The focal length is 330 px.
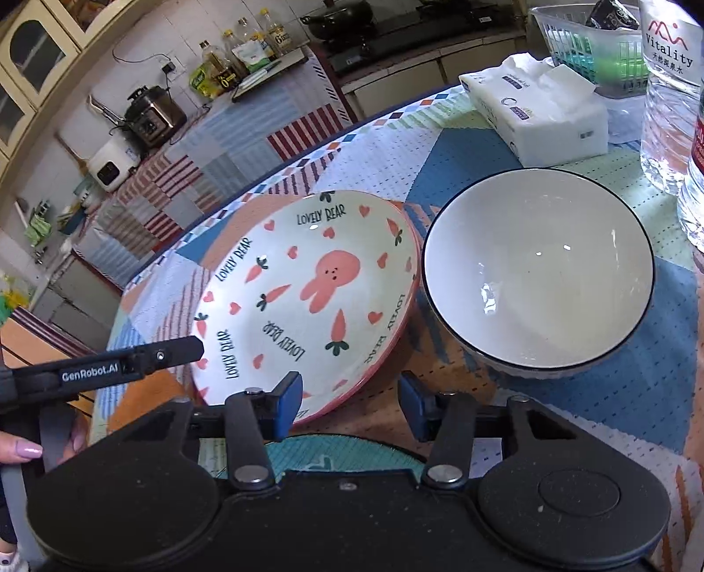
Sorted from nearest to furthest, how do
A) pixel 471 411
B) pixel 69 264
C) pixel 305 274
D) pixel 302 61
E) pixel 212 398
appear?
pixel 471 411, pixel 212 398, pixel 305 274, pixel 302 61, pixel 69 264

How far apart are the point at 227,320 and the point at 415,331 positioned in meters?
0.166

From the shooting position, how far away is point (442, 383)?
18.4 cm

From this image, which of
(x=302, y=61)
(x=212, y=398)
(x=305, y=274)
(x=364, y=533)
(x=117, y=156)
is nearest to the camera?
(x=364, y=533)

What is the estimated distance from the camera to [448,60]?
87.1 centimetres

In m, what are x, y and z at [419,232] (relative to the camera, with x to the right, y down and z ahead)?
(0.056, -0.057, 0.251)

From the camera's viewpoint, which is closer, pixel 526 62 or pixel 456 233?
pixel 456 233

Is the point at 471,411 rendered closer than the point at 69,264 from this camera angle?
Yes

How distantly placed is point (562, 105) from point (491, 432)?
0.257 metres

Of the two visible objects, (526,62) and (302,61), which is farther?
(302,61)

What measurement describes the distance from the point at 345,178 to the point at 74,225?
67.92 inches

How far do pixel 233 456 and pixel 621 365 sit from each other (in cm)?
19.2

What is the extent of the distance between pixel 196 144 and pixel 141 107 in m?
0.399

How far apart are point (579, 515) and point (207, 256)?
1.394 ft

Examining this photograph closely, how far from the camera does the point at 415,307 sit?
219 mm

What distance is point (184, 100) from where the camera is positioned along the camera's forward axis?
114.8 cm

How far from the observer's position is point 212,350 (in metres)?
0.258

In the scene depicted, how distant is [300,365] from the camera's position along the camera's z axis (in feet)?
0.747

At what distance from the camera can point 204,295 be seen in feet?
0.929

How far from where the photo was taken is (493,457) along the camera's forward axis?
14.7 cm

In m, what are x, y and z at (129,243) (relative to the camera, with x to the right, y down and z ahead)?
(-0.973, -0.270, 1.211)

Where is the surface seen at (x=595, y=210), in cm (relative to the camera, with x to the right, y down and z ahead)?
(13.2, -5.0, 13.3)

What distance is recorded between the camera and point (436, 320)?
0.679 feet
